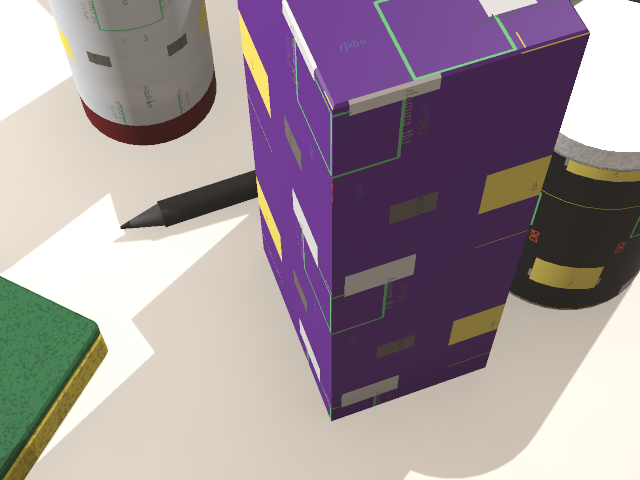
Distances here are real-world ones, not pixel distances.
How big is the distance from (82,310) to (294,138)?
175 millimetres

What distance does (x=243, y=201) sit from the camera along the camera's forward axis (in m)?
0.463

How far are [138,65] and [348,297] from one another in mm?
161

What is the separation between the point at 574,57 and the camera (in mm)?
261

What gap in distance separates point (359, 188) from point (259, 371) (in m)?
0.167

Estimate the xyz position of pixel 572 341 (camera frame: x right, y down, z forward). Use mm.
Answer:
(102, 41, 433)

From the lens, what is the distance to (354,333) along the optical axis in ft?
1.159

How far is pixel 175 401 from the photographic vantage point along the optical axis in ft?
1.382

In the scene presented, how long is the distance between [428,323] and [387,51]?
139 millimetres

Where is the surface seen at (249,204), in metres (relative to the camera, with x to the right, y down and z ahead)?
(-0.031, -0.015, 0.467)

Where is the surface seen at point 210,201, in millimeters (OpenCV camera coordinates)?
(-46, -16, 456)

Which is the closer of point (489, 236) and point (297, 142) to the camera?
point (297, 142)

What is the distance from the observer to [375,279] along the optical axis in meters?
0.325

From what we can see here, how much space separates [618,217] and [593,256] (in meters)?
0.028

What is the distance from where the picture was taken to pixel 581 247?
392 millimetres

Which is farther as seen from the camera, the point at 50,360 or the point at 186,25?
the point at 186,25

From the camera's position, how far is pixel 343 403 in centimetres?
40.4

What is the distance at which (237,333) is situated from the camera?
0.436 meters

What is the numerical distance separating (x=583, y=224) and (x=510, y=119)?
0.377ft

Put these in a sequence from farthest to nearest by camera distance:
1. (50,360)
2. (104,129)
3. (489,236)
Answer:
(104,129) > (50,360) > (489,236)

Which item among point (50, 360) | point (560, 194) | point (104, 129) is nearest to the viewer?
point (560, 194)

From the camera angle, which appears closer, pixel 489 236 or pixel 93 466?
pixel 489 236

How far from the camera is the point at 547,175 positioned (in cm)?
36.4
